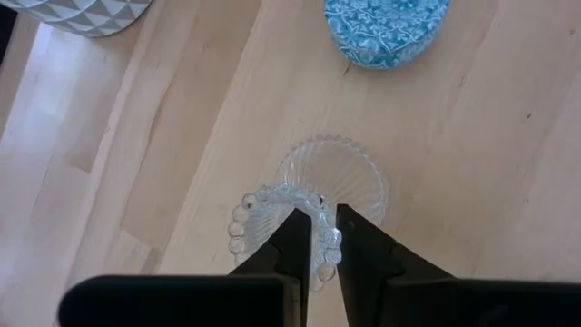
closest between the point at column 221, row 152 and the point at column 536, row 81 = the point at column 536, row 81
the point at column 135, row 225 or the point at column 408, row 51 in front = the point at column 408, row 51
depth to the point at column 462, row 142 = 6.5 inches
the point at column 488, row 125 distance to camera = 6.3 inches
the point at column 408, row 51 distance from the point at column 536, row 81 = 2.9 inches
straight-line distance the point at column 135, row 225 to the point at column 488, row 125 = 9.7 inches
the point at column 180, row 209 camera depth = 8.4 inches
